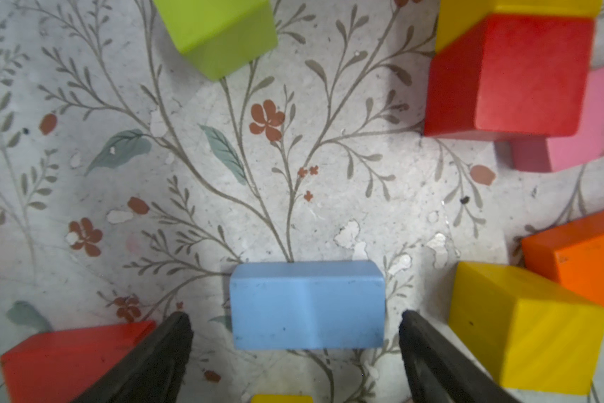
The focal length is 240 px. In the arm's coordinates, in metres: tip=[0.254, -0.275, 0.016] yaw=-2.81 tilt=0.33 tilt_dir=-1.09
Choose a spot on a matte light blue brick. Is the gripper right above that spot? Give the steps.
Matte light blue brick: pixel (308, 305)
Going straight down, the gripper lands at: (301, 320)
Error right in the image ≈ 0.002 m
Error up in the image ≈ 0.006 m
Image right, in the arm's axes = (cos(yaw), sin(yaw)) = (cos(-2.81), sin(-2.81)) = (-0.946, -0.326)
Image up, in the arm's axes = (-sin(yaw), cos(yaw)) = (0.326, -0.946)
Move = error right × image right + error up × image up = 0.002 × (-0.946, -0.326) + 0.006 × (0.326, -0.946) = (0.000, -0.006) m
New position = tip + move = (0.254, -0.275) + (0.000, -0.006) = (0.254, -0.281) m
Distance to move = √(0.000² + (-0.006)²) = 0.006 m
Lined up (within 0.02 m)? 0.006 < 0.02, so yes
